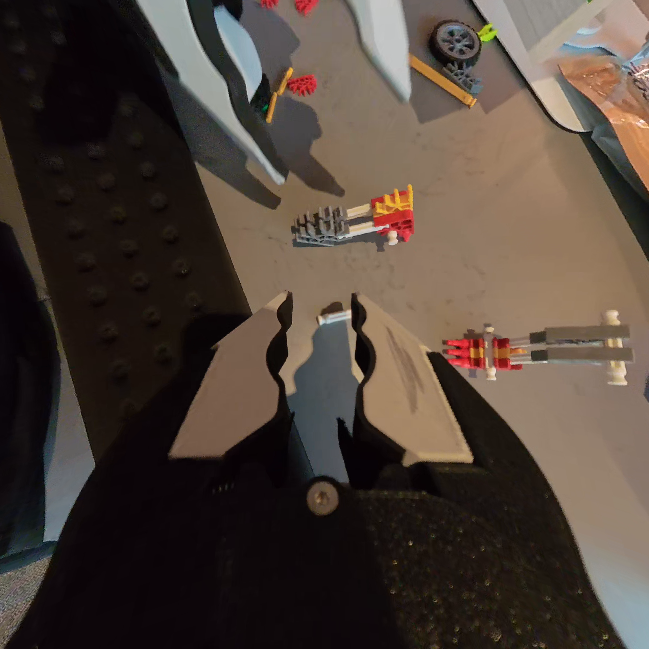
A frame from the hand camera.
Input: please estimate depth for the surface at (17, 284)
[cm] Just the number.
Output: 23.7
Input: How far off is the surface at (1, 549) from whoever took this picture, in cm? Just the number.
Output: 22.6
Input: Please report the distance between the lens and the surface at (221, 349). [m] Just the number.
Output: 0.094
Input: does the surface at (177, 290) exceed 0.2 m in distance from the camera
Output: Nope.
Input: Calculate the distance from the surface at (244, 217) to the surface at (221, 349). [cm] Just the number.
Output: 12.8
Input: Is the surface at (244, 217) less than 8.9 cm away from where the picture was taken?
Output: Nope.
